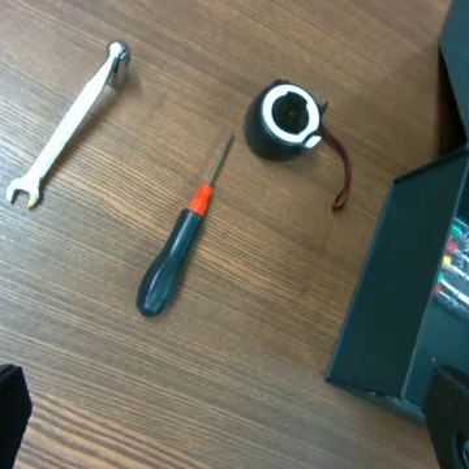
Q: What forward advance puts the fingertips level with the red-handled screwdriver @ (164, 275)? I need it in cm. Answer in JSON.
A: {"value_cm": 16.9}
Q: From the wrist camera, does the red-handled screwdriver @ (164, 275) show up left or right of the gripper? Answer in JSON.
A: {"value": "left"}
